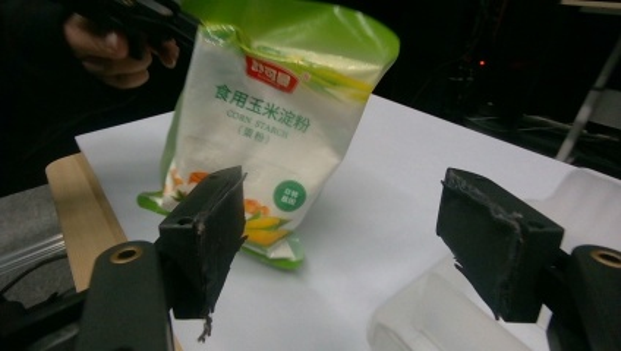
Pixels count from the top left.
What's the distance from my viewpoint to the point at (476, 29)? -> ~181.5 cm
depth from camera for the point at (257, 322) -> ~25.2 cm
Quick check: how far is the point at (318, 18) from the point at (350, 94)? -> ~5.1 cm
Measure how far the point at (476, 29) and the point at (213, 107) are from each other. -> ~205.7 cm
How far from the camera would you say the point at (289, 100) is? -> ~21.0 cm
Determine the distance from the point at (369, 65) to the point at (289, 100). -> ~5.6 cm
How far into the scene is the point at (213, 107), counting from the camera? -> ~21.4 cm
